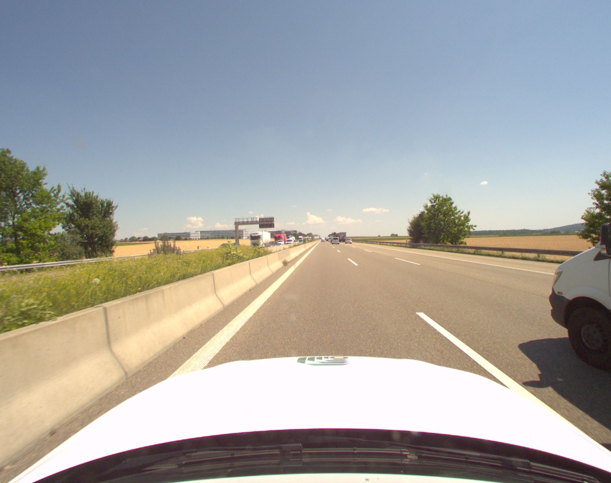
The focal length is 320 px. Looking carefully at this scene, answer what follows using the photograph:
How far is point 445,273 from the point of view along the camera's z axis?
42.7ft

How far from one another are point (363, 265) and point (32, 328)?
15666mm

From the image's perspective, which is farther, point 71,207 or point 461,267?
point 71,207

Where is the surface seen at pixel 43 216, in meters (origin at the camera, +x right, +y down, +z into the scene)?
(-22.77, -2.18, 28.64)

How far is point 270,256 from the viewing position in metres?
14.9

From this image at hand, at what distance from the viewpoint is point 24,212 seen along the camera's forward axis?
2702 centimetres

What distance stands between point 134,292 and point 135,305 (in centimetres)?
56

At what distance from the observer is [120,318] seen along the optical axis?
3.85 meters

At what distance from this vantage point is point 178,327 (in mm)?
5053

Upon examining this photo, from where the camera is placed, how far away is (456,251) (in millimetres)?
31253

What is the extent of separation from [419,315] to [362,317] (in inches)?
43.9

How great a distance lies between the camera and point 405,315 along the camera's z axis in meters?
6.16

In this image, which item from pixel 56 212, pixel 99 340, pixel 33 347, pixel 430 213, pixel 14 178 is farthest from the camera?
pixel 430 213

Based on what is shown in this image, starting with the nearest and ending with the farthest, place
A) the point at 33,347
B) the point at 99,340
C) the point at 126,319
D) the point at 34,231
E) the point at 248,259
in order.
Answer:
the point at 33,347 → the point at 99,340 → the point at 126,319 → the point at 248,259 → the point at 34,231

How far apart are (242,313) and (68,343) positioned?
12.2 ft

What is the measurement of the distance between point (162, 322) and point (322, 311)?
3.08 m

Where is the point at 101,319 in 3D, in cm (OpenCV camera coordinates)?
(-220, 83, 355)

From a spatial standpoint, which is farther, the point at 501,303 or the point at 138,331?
the point at 501,303

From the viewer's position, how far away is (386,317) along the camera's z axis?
235 inches

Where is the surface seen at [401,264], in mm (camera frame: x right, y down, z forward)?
(5648, 1304, 17967)

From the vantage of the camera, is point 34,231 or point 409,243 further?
point 409,243

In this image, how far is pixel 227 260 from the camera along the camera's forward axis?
9.03m

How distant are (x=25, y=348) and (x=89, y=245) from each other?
38.1 m
